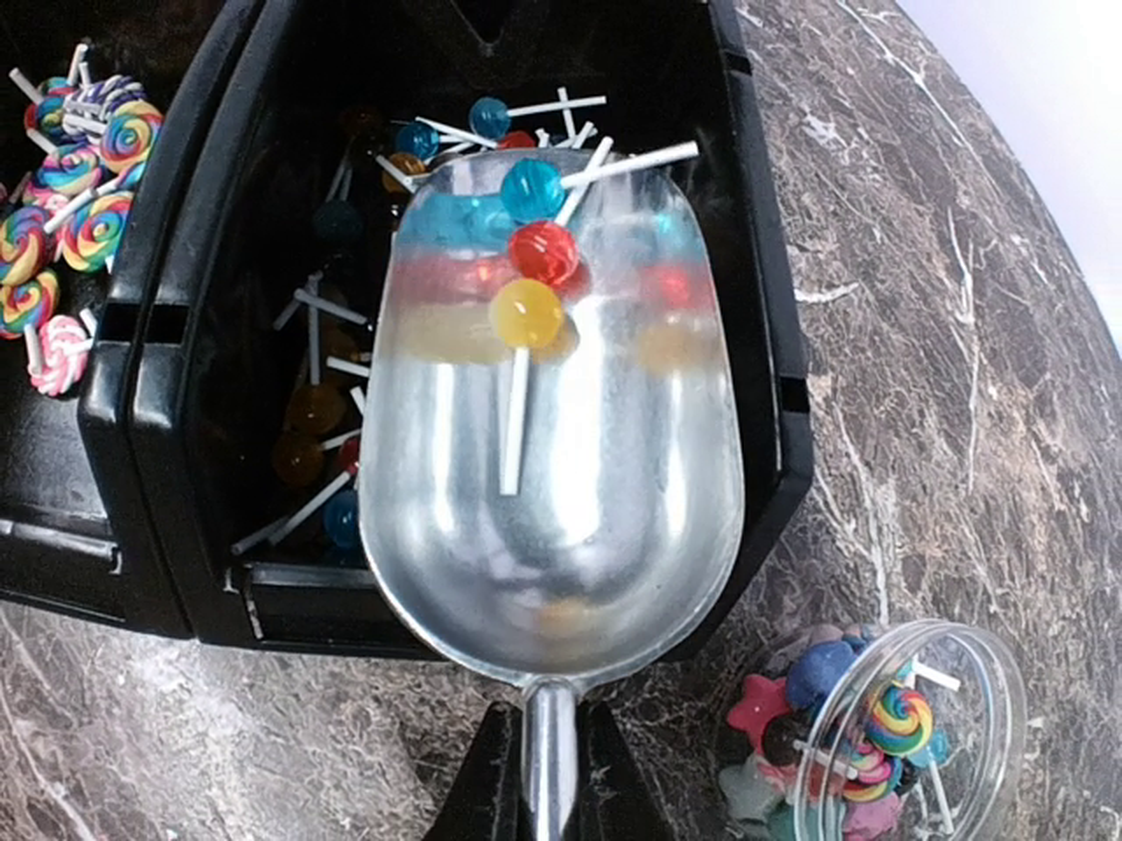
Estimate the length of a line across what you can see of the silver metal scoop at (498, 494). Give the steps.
Physical size ≈ 6.3 cm
Endpoints: (360, 494), (742, 494)
Size in the image = 742 - 360 = 382 px
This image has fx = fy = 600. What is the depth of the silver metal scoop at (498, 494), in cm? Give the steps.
Depth = focal length · physical size / size in the image = 600 · 6.3 / 382 = 9.9 cm
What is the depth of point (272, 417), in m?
0.137
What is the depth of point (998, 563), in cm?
21.7
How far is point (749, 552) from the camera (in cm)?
11.4
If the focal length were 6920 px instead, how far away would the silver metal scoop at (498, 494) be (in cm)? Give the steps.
Depth = focal length · physical size / size in the image = 6920 · 6.3 / 382 = 114.1 cm
